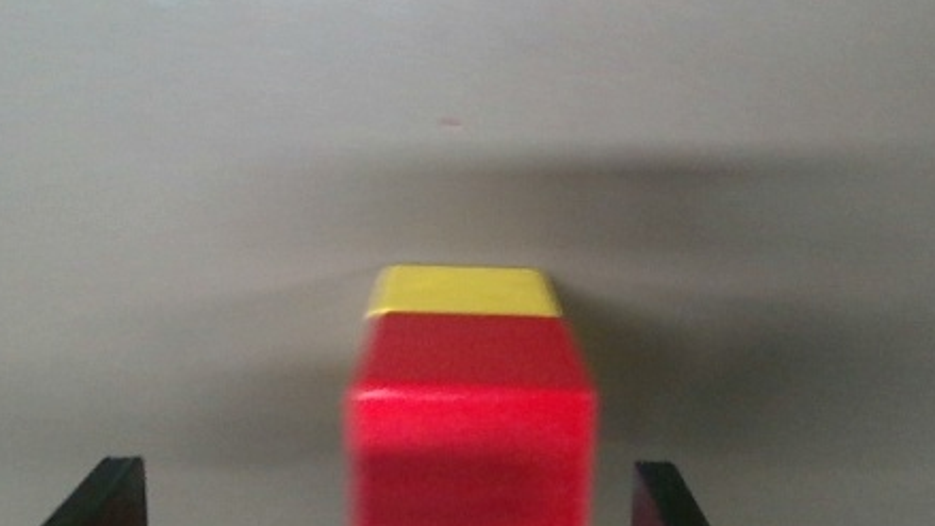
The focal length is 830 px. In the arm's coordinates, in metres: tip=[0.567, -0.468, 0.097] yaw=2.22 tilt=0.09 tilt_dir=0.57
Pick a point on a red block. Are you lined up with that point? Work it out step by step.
Red block: pixel (471, 407)
Spot straight below the gripper: (393, 464)
Gap right in the picture ≈ 0.017 m
Gap up in the picture ≈ 0.012 m
Picture right, in the arm's axes = (cos(yaw), sin(yaw)) = (cos(2.22), sin(2.22)) = (-0.605, 0.797)
Picture up, in the arm's axes = (-sin(yaw), cos(yaw)) = (-0.797, -0.605)
Move = gap right × picture right + gap up × picture up = 0.017 × (-0.605, 0.797) + 0.012 × (-0.797, -0.605) = (-0.020, 0.006) m
Target = tip + move = (0.567, -0.468) + (-0.020, 0.006) = (0.547, -0.462) m
Distance to move = √((-0.020)² + 0.006²) = 0.021 m
Lined up (within 0.02 m)? 0.021 ≥ 0.02, so no
